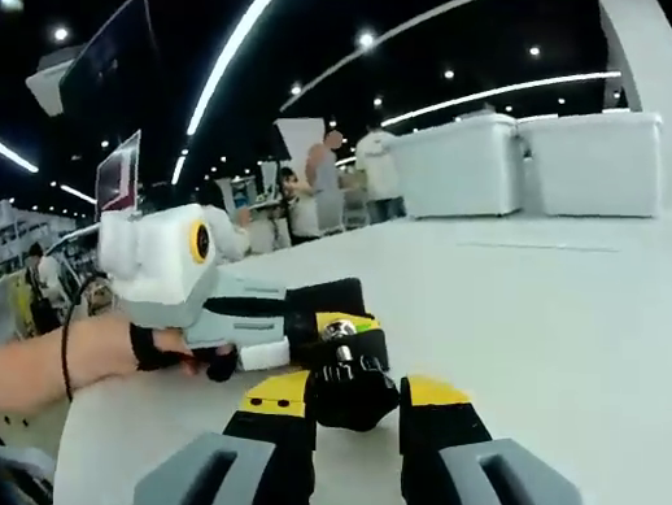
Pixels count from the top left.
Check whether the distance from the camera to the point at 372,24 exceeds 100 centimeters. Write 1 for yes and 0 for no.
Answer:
1
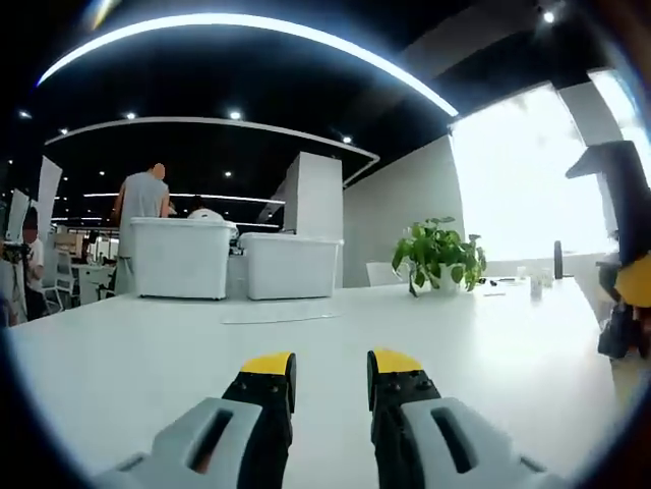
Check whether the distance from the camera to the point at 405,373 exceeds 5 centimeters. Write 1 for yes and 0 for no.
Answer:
1
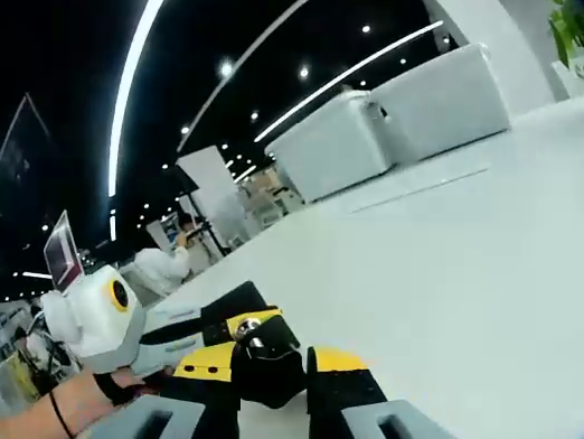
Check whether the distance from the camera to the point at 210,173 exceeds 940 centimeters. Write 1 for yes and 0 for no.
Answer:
0
